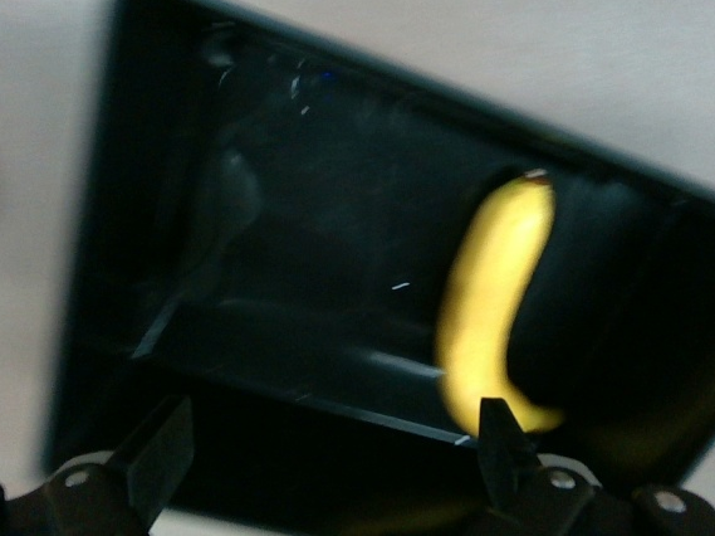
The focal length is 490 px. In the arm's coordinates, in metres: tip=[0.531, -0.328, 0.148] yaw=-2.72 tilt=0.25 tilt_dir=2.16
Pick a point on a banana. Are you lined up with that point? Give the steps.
Banana: pixel (505, 239)
Spot straight below the gripper: (338, 258)
Offset right in the image ≈ 0.093 m
Offset up in the image ≈ 0.023 m
Image right, in the arm's axes = (cos(yaw), sin(yaw)) = (cos(-2.72), sin(-2.72)) = (-0.912, -0.409)
Image up, in the arm's axes = (-sin(yaw), cos(yaw)) = (0.409, -0.912)
Move = offset right · image right + offset up · image up = 0.093 · (-0.912, -0.409) + 0.023 · (0.409, -0.912) = (-0.075, -0.059) m
Goal = tip + move = (0.531, -0.328) + (-0.075, -0.059) = (0.456, -0.387) m
Length of the move = √((-0.075)² + (-0.059)²) = 0.095 m
Lined up (within 0.02 m)? 0.095 ≥ 0.02, so no
